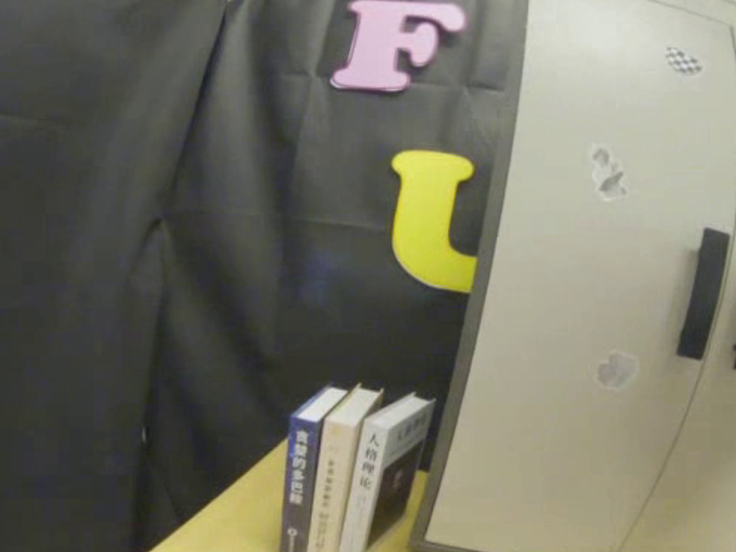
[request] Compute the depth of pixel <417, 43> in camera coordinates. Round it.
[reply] ~0.99 m
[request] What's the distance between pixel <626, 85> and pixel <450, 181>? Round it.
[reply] ~0.50 m
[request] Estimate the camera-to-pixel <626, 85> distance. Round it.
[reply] ~0.43 m
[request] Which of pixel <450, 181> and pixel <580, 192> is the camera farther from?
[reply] pixel <450, 181>
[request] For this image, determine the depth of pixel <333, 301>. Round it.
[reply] ~0.97 m
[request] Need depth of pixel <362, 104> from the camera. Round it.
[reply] ~1.00 m
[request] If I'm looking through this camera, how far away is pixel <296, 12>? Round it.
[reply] ~1.01 m
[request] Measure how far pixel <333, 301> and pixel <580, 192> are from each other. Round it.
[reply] ~0.62 m
